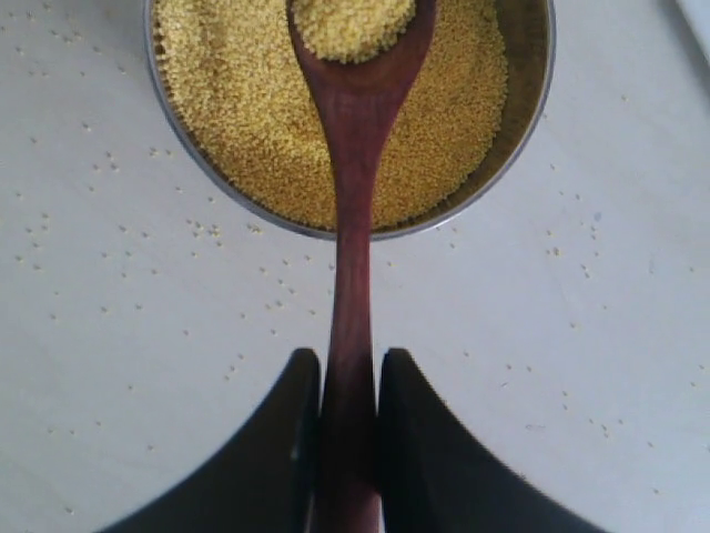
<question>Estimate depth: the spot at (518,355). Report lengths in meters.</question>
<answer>~0.266 meters</answer>
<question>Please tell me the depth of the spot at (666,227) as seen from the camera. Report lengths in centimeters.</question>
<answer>~27.6 centimeters</answer>
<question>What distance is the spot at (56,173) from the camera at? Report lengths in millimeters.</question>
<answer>~230 millimeters</answer>
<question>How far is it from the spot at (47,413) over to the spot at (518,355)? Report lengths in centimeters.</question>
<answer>~21.3 centimeters</answer>
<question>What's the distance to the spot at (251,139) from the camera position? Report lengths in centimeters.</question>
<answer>~19.3 centimeters</answer>
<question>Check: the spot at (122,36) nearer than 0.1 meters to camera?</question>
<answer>no</answer>
